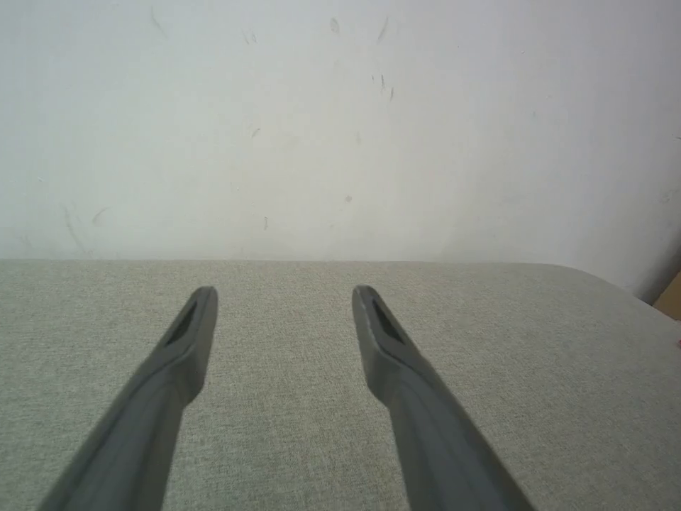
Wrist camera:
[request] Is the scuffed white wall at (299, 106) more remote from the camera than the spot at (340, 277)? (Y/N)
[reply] Y.
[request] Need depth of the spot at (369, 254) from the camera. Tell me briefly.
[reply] Close to 61.0cm.
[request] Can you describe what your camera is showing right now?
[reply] I see a wide, flat surface covered in greyish woven-looking material, with a pale, marked wall behind it. My two dark gripper fingers reach in from the bottom, with nothing between them. At the right edge, a bit of something brown is partly in view.
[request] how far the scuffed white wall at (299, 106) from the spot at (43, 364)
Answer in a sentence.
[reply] It's about 38.1cm.
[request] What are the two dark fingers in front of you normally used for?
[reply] They are normally used for gripping and holding objects.
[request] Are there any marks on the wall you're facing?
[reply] Yes, the wall has several small dark scuffs and scratches.
